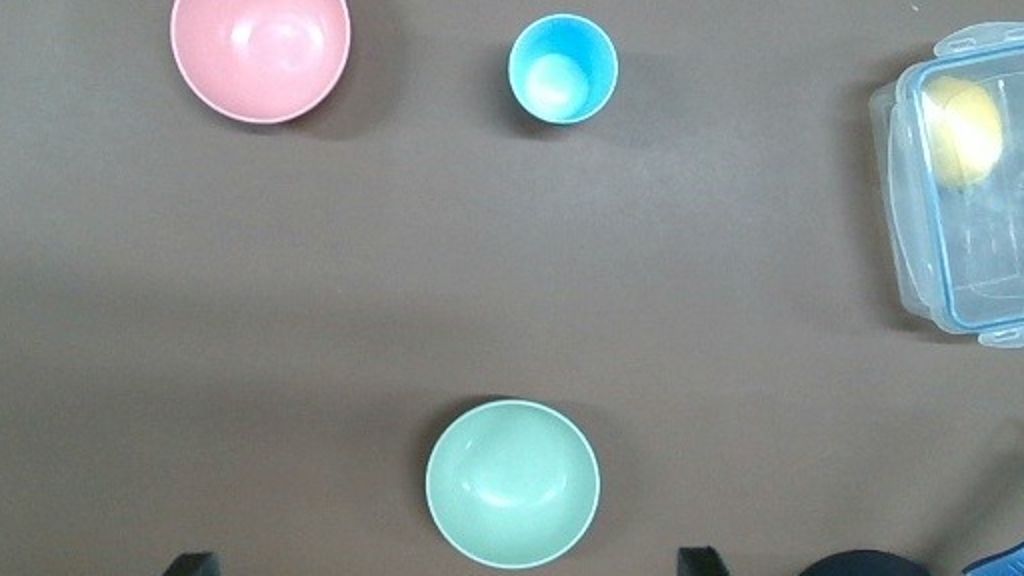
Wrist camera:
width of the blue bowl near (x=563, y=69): 81 millimetres
